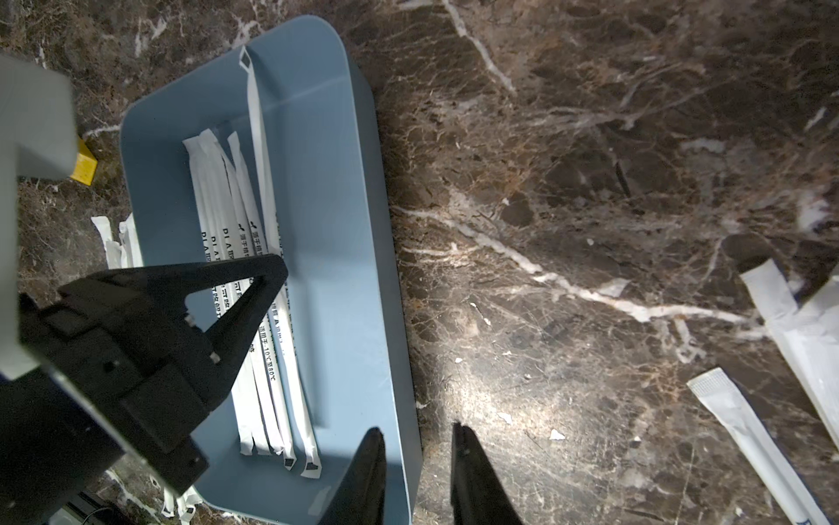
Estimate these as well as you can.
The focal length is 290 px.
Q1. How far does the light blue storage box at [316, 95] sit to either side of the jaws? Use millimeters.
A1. Probably 66 millimeters to the left.

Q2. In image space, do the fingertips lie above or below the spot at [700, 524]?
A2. The fingertips appear above the spot at [700, 524] in the photo.

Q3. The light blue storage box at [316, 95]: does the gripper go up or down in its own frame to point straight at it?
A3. You'd move up.

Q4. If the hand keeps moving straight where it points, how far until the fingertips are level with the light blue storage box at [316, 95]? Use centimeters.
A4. 15.4 centimeters from the fingertips.

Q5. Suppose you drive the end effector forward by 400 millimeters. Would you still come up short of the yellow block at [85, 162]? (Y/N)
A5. N

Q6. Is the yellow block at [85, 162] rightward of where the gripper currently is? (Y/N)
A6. N

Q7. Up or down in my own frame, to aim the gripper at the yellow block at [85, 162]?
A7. It's up in the gripper's frame.

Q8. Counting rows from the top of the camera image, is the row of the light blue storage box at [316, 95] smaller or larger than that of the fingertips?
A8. The row number is smaller for the light blue storage box at [316, 95].

